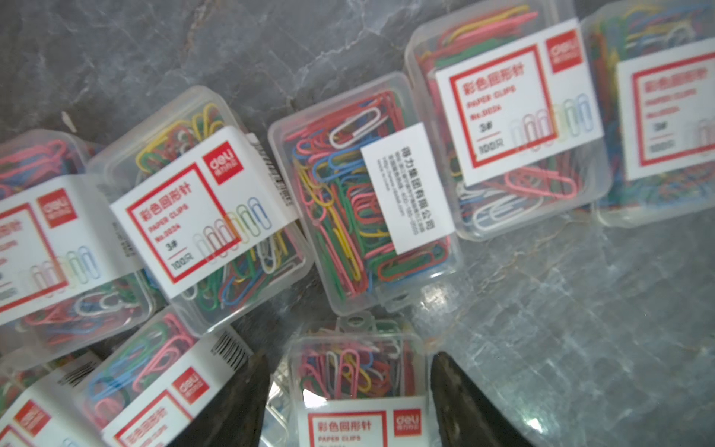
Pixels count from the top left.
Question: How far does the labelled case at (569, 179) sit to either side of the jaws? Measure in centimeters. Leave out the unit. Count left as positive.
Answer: -7.4

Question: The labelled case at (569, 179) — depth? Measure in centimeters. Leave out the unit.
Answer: 8.4

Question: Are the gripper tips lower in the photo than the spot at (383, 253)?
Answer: yes

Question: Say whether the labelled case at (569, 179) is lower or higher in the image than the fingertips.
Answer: higher

